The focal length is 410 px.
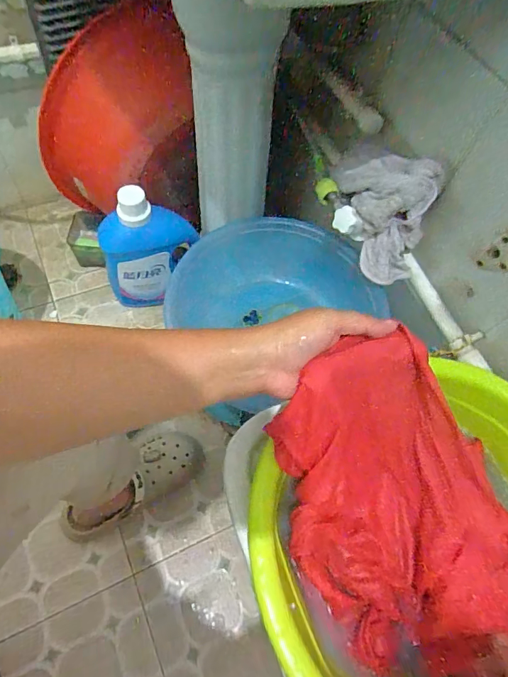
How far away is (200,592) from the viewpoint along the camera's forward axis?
0.71 meters

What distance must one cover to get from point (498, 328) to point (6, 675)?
91.0 centimetres

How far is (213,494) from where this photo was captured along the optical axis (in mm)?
775

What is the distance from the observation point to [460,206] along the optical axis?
1.795 ft

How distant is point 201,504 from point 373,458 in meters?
0.48

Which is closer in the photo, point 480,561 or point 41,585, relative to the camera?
point 480,561

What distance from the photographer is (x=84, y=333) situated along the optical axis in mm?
302

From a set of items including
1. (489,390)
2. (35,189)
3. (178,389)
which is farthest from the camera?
(35,189)

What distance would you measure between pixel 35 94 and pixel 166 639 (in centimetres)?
106.1

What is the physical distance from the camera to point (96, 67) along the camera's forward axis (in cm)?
67.7

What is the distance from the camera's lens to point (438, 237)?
585 millimetres

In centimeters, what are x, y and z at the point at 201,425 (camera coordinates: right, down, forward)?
(-10.7, 17.6, 82.9)

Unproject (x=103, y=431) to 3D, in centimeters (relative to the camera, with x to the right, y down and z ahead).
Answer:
(-11.8, 7.3, 32.1)

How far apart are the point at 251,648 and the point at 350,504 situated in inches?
18.02

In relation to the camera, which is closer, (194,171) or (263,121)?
(263,121)

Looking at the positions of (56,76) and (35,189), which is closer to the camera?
(56,76)

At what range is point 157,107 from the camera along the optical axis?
68.9cm

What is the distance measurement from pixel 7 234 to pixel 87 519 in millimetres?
780

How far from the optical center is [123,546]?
2.397 ft

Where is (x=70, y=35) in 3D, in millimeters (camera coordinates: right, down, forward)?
(-302, -498, 673)

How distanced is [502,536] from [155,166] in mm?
754

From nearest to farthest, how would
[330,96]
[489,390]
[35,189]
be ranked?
[489,390] < [330,96] < [35,189]

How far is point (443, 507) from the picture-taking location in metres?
0.38
